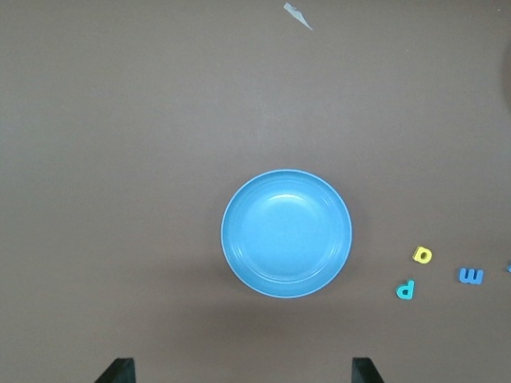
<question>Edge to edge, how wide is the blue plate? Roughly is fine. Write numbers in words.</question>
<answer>Twenty centimetres.</answer>
